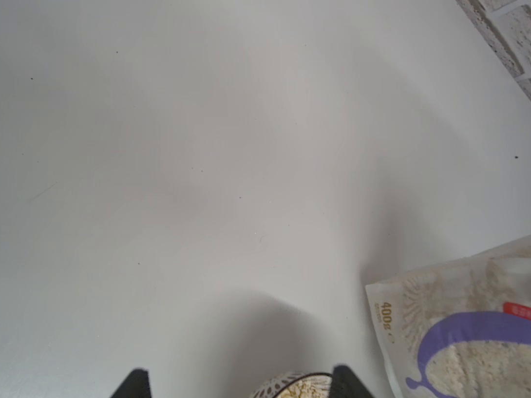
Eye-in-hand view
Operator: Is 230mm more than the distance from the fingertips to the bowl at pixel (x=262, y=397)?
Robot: yes
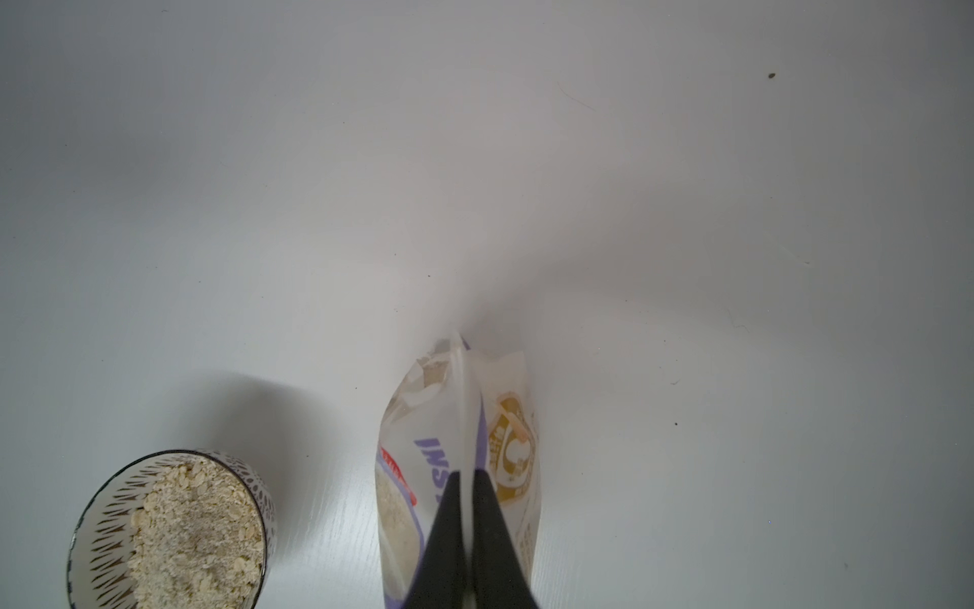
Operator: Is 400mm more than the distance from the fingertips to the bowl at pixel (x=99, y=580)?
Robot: yes
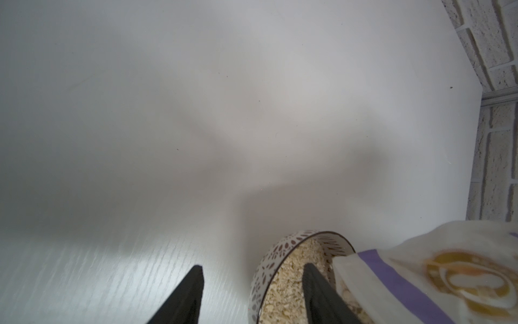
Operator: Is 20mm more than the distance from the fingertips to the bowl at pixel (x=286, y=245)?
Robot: no
